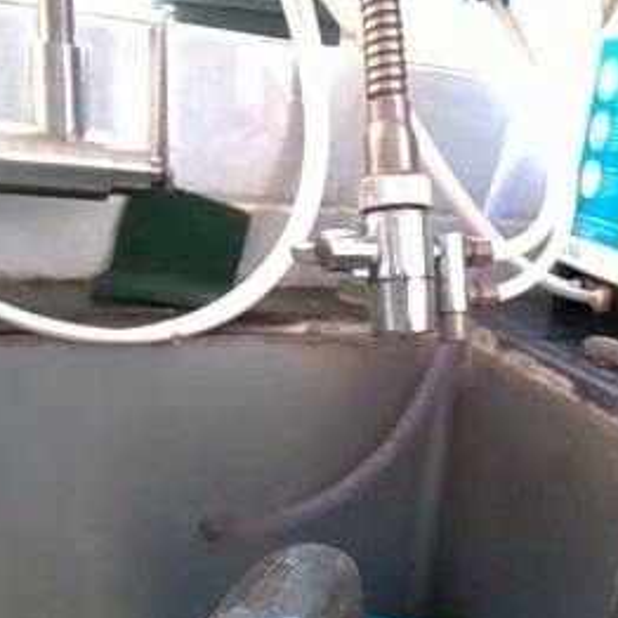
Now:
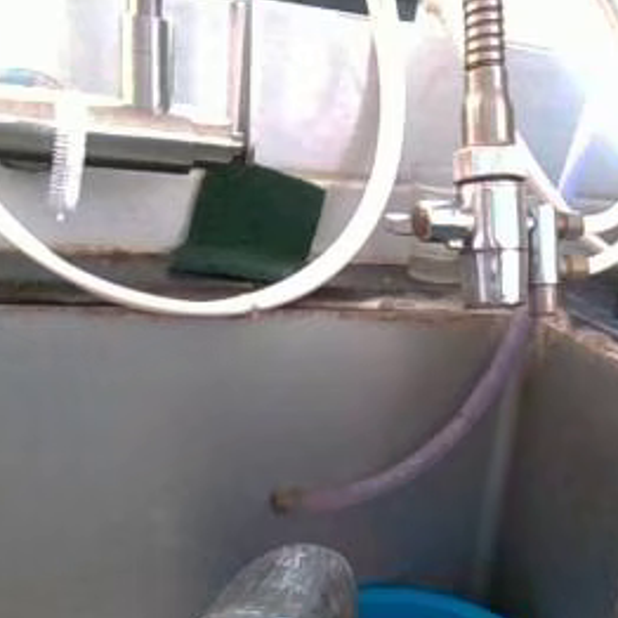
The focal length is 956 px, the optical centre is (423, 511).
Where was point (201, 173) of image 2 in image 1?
[122, 199]
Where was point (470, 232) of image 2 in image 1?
[375, 261]
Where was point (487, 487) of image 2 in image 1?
[420, 508]
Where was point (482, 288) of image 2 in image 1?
[389, 317]
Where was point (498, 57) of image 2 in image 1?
[400, 87]
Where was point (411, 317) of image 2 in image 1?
[337, 340]
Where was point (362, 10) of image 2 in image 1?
[284, 35]
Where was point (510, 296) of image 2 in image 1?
[417, 324]
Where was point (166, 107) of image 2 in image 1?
[80, 133]
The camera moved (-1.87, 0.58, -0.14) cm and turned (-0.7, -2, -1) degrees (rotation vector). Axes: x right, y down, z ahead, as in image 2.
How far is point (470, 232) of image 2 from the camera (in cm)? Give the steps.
Match in image 1: (375, 261)
Lens distortion: small
Without the rotation = (375, 261) rotated by (0.7, 2, 1) degrees = (413, 248)
Parallax in x = 413 - 470 = -57 px
Pixels from centre = 413 - 423 = -10 px
Depth = (focal length · move right - pixels from centre · move ahead) / parallax = (956 · (-1.87) - (-10) · (-0.14)) / (-57) = (-1787.72 - 1.4) / (-57) = -1789.12 / (-57) = 31.4 cm
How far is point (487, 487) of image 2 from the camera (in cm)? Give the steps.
Match in image 1: (420, 508)
Lens distortion: small
Without the rotation = (420, 508) rotated by (0.7, 2, 1) degrees = (454, 497)
Parallax in x = 454 - 487 = -33 px
Pixels from centre = 454 - 423 = 31 px
Depth = (focal length · move right - pixels from centre · move ahead) / parallax = (956 · (-1.87) - 31 · (-0.14)) / (-33) = (-1787.72 - (-4.34)) / (-33) = -1783.38 / (-33) = 54.0 cm
